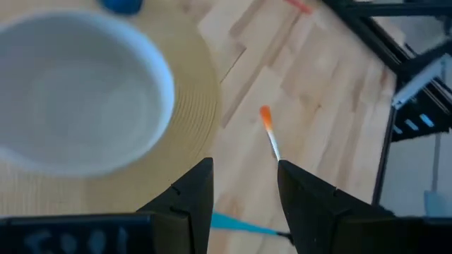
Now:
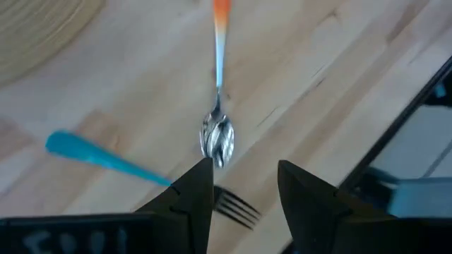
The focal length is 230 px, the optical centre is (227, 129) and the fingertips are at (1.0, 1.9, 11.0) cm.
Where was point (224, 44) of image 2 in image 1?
[274, 138]
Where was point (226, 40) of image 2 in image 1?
[274, 136]
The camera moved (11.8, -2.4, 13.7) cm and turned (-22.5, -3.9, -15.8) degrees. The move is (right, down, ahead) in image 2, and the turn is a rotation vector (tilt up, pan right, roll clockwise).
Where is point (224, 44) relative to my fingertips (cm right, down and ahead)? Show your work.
Match in image 1: (274, 138)
Lens distortion: small
With the camera's turn undone = (274, 138) rotated by (22.5, 3.9, 15.8) degrees = (302, 61)
Disparity in x = 302 - 224 = 78 px
Pixels from centre = 302 - 227 = 75 px
Depth = (focal length * move right - pixels from centre * move ahead) / disparity = (230 * 11.8 - 75 * 13.7) / 78 = (2714 - 1027.5) / 78 = 1686.5 / 78 = 21.6 cm
Right of the camera = (x - centre x) * depth / focal length = (224 - 227) * 21.6 / 230 = -0.3 cm
Down from the camera = (y - centre y) * depth / focal length = (44 - 129) * 21.6 / 230 = -8.0 cm
From the fingertips = (right, down, depth) - fingertips = (-0.3, -8.0, 21.6) - (1.0, 1.9, 11.0) = (-1.3, -9.9, 10.6) cm
Would closing now pinch that exact spot? no
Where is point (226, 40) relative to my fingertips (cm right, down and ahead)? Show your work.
Match in image 1: (274, 136)
Lens distortion: small
With the camera's turn undone = (274, 136) rotated by (22.5, 3.9, 15.8) degrees = (303, 59)
Disparity in x = 303 - 226 = 77 px
Pixels from centre = 303 - 227 = 76 px
Depth = (focal length * move right - pixels from centre * move ahead) / disparity = (230 * 11.8 - 76 * 13.7) / 77 = (2714 - 1041.2) / 77 = 1672.8 / 77 = 21.7 cm
Right of the camera = (x - centre x) * depth / focal length = (226 - 227) * 21.7 / 230 = -0.1 cm
Down from the camera = (y - centre y) * depth / focal length = (40 - 129) * 21.7 / 230 = -8.4 cm
From the fingertips = (right, down, depth) - fingertips = (-0.1, -8.4, 21.7) - (1.0, 1.9, 11.0) = (-1.1, -10.3, 10.7) cm
Would closing now pinch that exact spot? no
